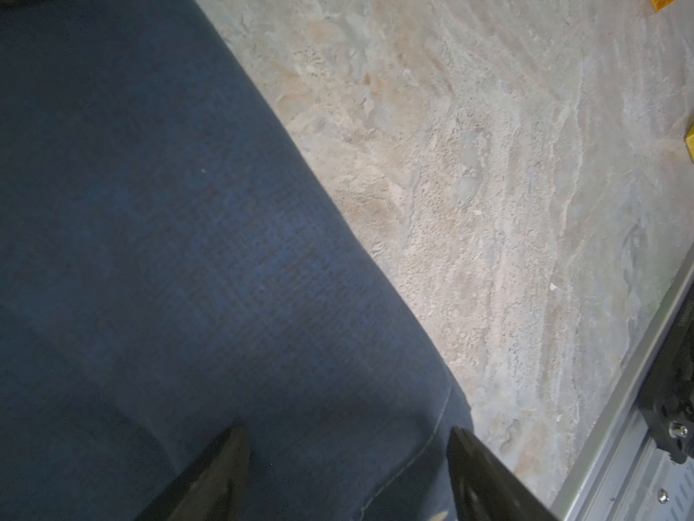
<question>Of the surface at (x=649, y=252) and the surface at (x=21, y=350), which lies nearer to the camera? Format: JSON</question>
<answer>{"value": "surface at (x=21, y=350)"}</answer>
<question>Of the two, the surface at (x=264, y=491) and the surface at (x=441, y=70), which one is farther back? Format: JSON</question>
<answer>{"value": "surface at (x=441, y=70)"}</answer>
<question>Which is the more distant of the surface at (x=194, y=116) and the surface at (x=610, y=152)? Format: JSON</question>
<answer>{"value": "surface at (x=610, y=152)"}</answer>
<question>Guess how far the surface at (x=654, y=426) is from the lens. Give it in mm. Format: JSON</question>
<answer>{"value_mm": 216}</answer>
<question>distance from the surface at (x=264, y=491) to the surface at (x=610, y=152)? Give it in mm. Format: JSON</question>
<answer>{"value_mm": 307}</answer>
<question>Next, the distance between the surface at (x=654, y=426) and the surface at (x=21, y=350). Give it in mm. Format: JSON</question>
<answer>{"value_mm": 372}</answer>
